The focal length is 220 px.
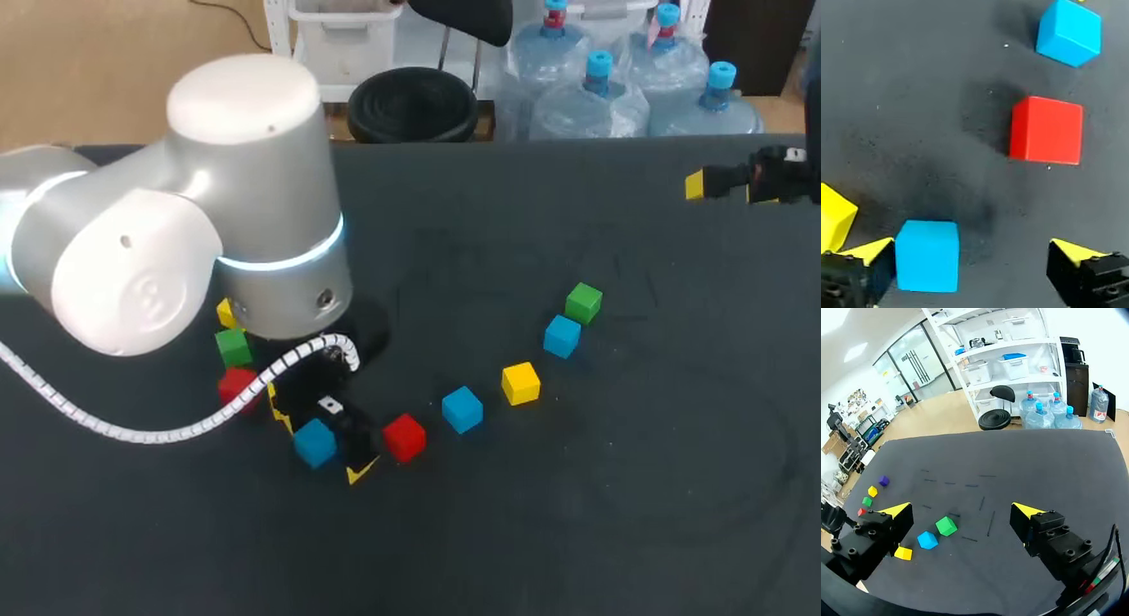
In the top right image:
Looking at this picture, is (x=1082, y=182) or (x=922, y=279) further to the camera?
(x=1082, y=182)

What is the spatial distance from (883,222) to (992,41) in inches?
5.05

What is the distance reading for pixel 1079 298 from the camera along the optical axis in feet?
0.229

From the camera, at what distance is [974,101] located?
0.126 metres

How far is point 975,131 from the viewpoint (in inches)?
4.96

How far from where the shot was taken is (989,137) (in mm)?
127

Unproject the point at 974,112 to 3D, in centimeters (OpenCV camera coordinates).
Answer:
(0.0, -2.4, 12.6)

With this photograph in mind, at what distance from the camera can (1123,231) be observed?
141 mm

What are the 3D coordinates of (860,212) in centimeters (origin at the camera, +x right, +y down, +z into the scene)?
(-6.8, 3.5, 11.8)

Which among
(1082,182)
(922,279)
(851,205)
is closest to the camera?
(922,279)

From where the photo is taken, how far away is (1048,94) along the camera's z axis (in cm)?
13.1

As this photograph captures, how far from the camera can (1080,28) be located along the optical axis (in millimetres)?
102

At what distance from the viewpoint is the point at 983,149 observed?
12.7 cm

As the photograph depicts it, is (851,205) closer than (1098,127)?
Yes

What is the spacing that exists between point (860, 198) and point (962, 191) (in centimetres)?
6.1

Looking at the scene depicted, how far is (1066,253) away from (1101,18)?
0.176 metres

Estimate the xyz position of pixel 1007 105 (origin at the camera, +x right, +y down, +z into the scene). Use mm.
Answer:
(19, -28, 128)

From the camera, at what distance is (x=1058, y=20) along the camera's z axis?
0.329 ft

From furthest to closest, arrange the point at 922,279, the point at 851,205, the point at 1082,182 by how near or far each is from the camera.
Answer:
the point at 1082,182, the point at 851,205, the point at 922,279

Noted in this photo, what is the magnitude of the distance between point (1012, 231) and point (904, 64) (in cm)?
12.0

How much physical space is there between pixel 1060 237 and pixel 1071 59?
115 mm

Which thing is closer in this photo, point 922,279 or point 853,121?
point 922,279

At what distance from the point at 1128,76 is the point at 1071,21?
0.259 ft
